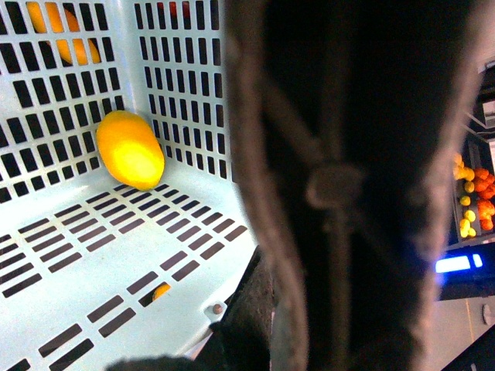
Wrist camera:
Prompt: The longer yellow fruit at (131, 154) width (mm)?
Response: about 57 mm

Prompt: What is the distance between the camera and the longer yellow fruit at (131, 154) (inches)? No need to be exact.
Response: about 12 in

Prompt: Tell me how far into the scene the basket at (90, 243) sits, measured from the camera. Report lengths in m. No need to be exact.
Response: about 0.26 m

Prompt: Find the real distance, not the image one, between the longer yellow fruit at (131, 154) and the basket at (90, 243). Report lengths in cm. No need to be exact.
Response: about 9 cm

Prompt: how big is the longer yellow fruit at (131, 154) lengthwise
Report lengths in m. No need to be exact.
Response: about 0.09 m

